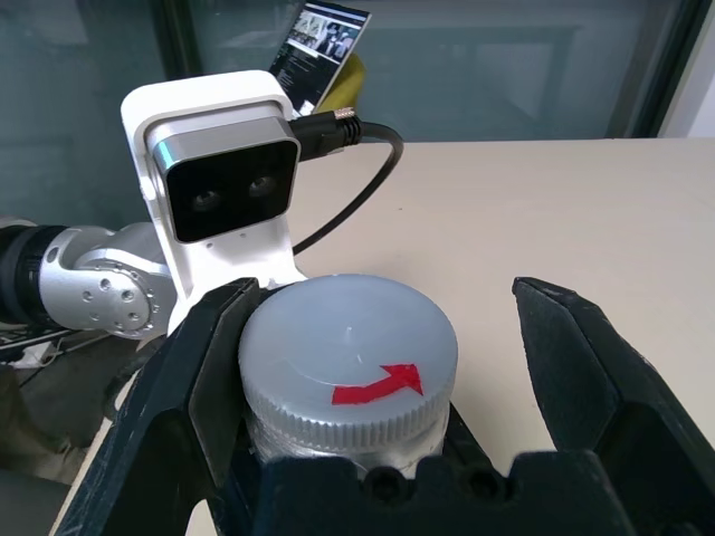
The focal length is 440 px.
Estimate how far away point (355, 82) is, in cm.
61.5
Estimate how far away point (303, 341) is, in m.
0.102
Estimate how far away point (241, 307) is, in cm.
10.9
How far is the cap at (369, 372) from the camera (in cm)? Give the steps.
True span: about 4.9 cm
Edge pixels: (238, 359), (454, 381)
Span in the image = sqrt((454 - 238)^2 + (381 - 359)^2) = 217 px
Depth = focal length * true span / span in the image = 440 * 4.9 / 217 = 9.9 cm
